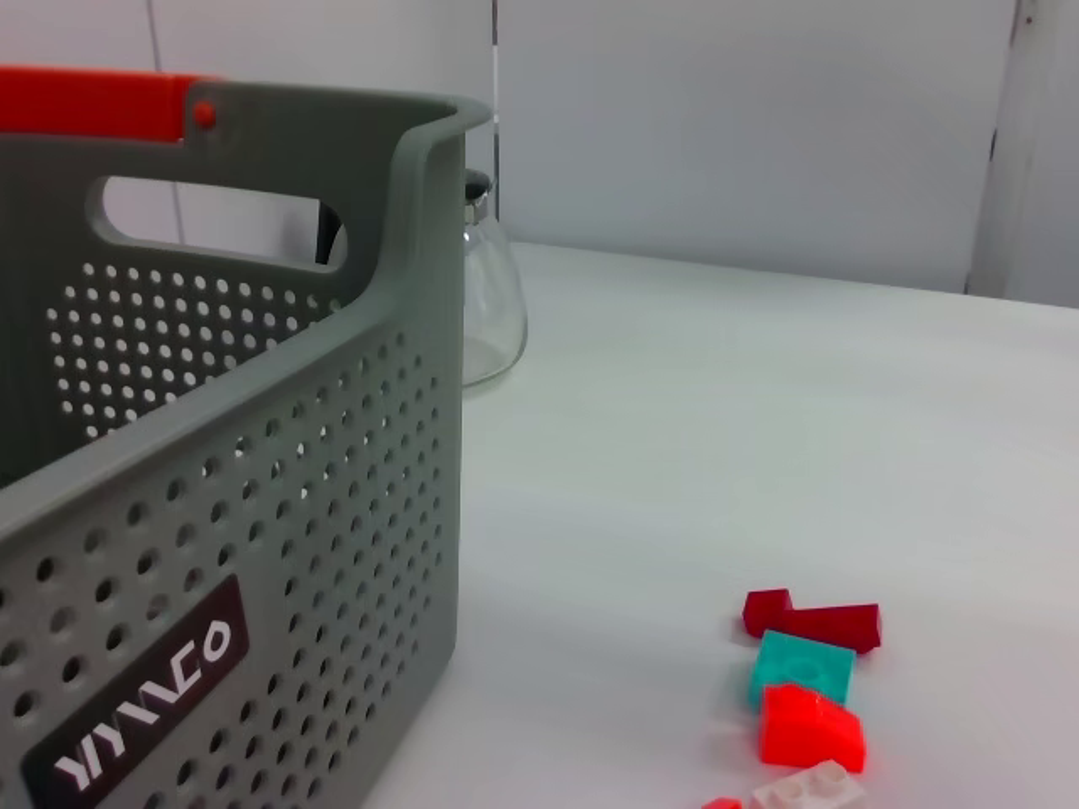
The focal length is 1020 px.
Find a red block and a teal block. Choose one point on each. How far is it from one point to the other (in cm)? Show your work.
Red block: at (806, 732), depth ≈ 32.6 cm
Teal block: at (821, 666), depth ≈ 35.7 cm
Difference across the image ≈ 1.9 cm
Depth difference = 35.7 − 32.6 = 3.1 cm
Straight-line distance = √(difference across the image² + depth difference²) = √(1.9² + 3.1²) = 3.6 cm
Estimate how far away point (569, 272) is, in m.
0.819
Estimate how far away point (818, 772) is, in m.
0.313
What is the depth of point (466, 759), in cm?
33.0
